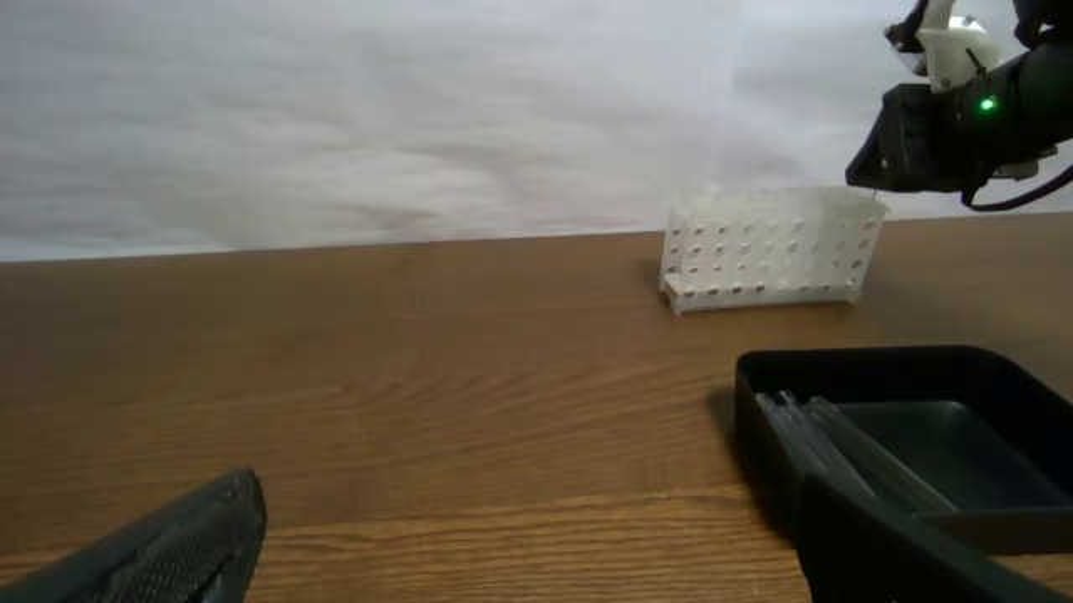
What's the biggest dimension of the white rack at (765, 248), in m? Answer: around 0.19 m
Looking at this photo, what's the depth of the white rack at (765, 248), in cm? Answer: The depth is 47 cm.
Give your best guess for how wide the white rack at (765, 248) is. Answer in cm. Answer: It's about 10 cm across.
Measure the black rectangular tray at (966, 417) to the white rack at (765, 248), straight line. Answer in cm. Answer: Close to 19 cm.
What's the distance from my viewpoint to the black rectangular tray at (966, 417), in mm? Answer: 363 mm or so.
